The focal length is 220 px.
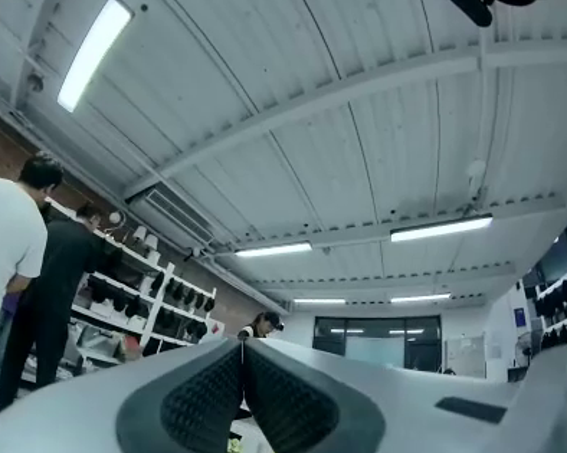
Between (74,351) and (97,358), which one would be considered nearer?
(74,351)

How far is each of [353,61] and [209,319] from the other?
3918 millimetres

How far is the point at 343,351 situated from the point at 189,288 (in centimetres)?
449.5

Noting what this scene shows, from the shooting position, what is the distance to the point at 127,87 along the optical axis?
1597 mm

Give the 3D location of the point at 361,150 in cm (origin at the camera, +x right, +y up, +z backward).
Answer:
(79.7, 75.7, -212.7)

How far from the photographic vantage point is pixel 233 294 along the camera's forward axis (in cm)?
500.2

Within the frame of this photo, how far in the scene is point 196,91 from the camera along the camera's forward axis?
5.579ft

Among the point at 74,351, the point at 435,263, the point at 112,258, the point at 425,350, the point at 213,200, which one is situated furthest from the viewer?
the point at 425,350

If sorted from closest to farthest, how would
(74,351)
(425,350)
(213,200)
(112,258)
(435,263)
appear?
(74,351)
(112,258)
(213,200)
(435,263)
(425,350)

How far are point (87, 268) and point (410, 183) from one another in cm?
317.4

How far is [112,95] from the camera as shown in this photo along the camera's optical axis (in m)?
1.651

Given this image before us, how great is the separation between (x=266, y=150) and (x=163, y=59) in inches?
52.04

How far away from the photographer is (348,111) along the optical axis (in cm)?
180.4

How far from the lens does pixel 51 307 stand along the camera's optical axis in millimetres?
804

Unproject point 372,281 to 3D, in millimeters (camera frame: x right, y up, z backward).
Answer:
(1953, -1174, -4654)

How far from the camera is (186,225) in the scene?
10.197ft

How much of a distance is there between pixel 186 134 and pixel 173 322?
261.0 centimetres

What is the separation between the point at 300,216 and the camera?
316.5cm

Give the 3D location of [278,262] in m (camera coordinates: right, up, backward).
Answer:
(-0.097, -0.759, -4.564)

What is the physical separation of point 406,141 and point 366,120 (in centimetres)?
47.7

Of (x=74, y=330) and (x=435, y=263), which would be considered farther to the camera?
(x=435, y=263)

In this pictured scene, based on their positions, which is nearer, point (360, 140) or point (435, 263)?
point (360, 140)

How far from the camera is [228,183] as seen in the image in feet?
8.964
